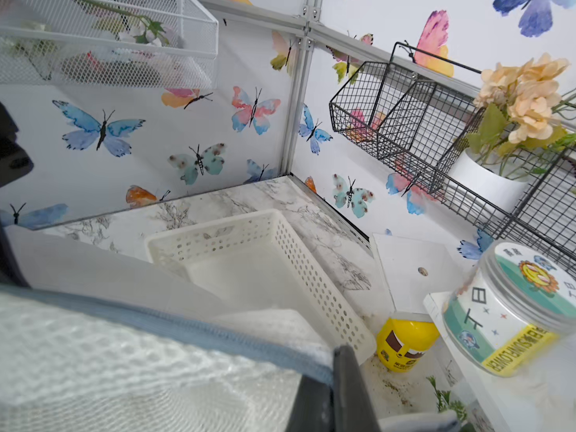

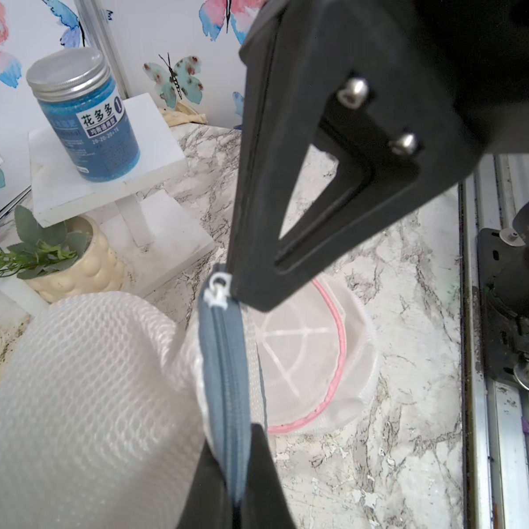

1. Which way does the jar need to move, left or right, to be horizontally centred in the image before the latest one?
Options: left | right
left
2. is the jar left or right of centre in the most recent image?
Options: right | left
left
